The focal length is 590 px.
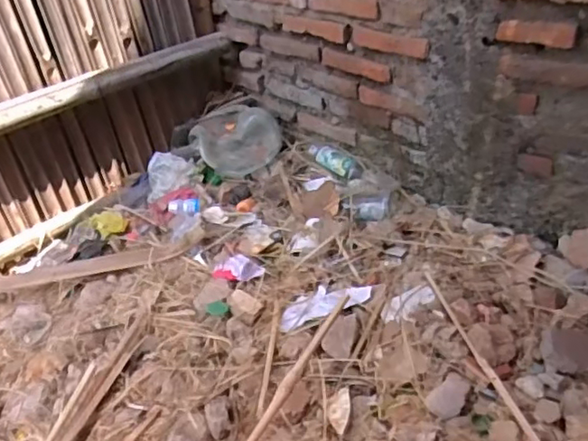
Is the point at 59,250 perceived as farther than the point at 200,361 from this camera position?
Yes

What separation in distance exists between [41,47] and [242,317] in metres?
0.782

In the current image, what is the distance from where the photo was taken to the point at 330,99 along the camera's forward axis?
59.24 inches

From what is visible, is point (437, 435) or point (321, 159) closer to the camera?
point (437, 435)

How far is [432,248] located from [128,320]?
2.107ft

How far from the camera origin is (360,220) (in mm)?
1352

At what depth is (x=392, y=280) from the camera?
1181 millimetres

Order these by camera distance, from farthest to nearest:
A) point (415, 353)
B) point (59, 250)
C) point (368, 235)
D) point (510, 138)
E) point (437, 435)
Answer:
point (59, 250) > point (368, 235) > point (510, 138) > point (415, 353) > point (437, 435)

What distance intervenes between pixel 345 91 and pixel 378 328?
0.636m

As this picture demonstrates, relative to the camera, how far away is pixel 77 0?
1.397 meters

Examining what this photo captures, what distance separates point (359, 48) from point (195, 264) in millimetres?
617

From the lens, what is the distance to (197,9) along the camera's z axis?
1.639 meters

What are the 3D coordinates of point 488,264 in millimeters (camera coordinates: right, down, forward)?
(387, 87, 1163)

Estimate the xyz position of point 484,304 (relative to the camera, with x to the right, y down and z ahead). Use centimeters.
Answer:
(34.8, 15.4, 106.6)

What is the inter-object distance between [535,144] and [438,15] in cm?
31.7

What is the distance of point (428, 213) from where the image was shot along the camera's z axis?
1336 mm

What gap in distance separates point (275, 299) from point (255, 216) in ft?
0.952

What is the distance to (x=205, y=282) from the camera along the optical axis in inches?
50.29

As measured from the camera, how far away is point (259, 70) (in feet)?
5.538

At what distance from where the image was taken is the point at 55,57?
140.1cm

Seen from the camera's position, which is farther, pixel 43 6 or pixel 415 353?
pixel 43 6

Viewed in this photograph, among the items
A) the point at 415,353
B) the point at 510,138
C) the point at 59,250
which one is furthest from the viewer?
the point at 59,250

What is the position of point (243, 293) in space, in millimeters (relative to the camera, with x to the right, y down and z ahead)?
(-100, 145, 1185)
